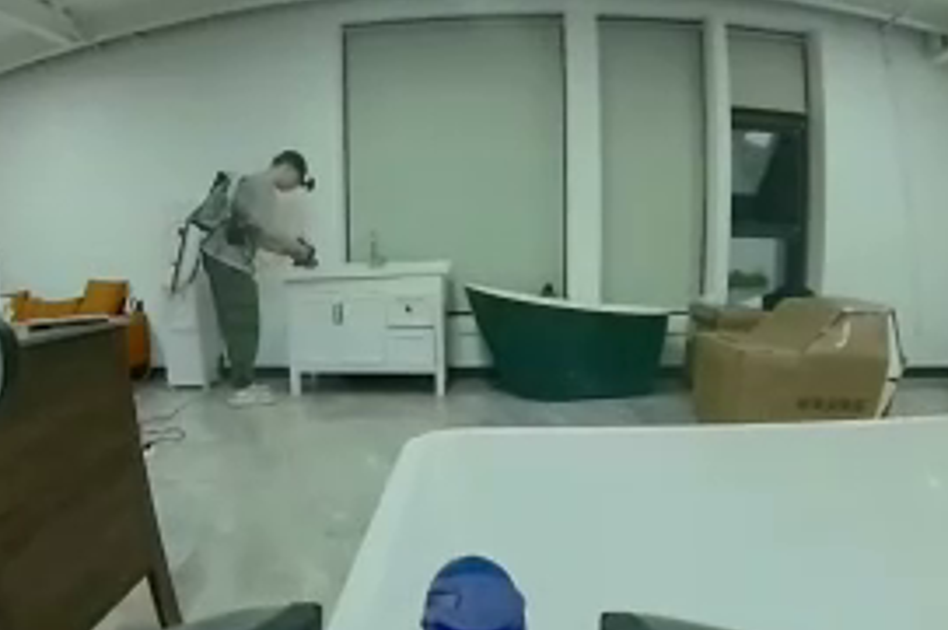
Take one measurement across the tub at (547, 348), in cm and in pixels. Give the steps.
Actual span: about 104.5 cm
Opposite edges: (484, 339), (654, 361)
Apparent span = sqrt((654 - 484)^2 + (361 - 339)^2) = 171 px
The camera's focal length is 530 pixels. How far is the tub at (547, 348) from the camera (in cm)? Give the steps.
Depth = focal length * actual span / apparent span = 530 * 104.5 / 171 = 323.9 cm
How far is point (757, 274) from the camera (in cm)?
367.2
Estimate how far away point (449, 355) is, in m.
3.61
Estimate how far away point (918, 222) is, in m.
3.17
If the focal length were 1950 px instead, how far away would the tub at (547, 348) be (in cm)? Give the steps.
Depth = focal length * actual span / apparent span = 1950 * 104.5 / 171 = 1191.7 cm
